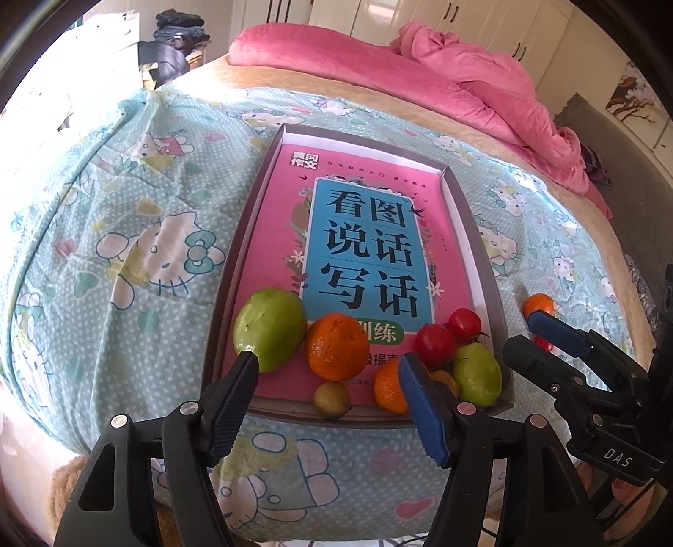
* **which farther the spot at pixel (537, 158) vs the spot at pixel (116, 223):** The spot at pixel (537, 158)
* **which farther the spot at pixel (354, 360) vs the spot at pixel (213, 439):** The spot at pixel (354, 360)
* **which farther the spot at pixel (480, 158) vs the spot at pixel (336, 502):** The spot at pixel (480, 158)
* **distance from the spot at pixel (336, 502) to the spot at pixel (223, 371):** 12 cm
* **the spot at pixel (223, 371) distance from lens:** 15 cm
